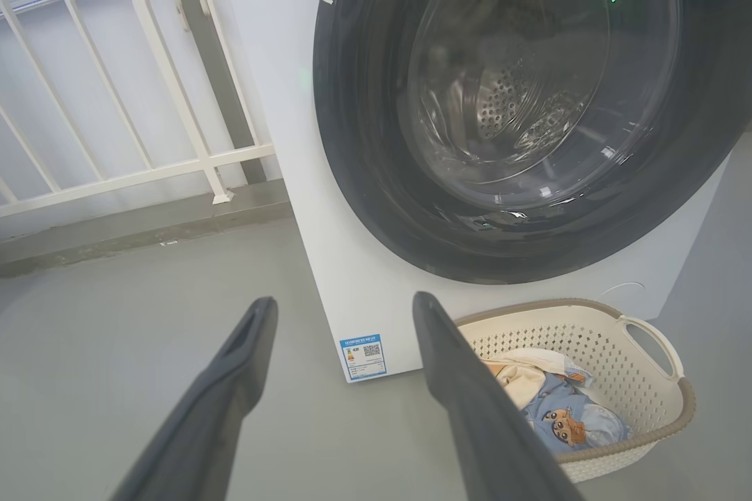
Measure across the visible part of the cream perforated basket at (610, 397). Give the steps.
True size ≈ 22.0 cm
Edge pixels: (538, 302), (649, 449)
Apparent size = √((649 − 538)² + (449 − 302)²) = 184 px
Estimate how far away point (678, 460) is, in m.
0.417
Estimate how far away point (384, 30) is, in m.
0.304
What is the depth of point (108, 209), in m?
1.131
